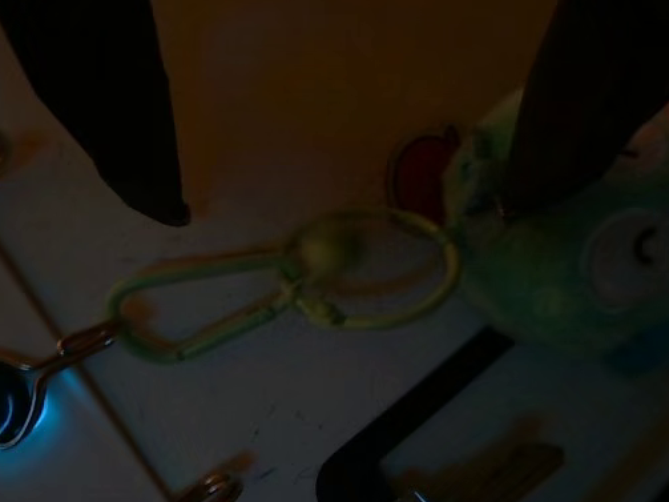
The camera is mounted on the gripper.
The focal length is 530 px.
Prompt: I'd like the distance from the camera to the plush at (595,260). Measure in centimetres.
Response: Roughly 9.7 centimetres from the viewpoint.

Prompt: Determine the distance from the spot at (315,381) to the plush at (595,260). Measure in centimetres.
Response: The distance is about 6.2 centimetres.

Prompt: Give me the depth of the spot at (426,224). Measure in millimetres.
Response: The depth is 122 millimetres.

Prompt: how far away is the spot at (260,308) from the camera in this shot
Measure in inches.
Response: Looks like 4.6 inches.

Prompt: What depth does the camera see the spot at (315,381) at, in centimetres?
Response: Roughly 11.9 centimetres.

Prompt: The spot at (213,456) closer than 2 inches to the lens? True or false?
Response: false

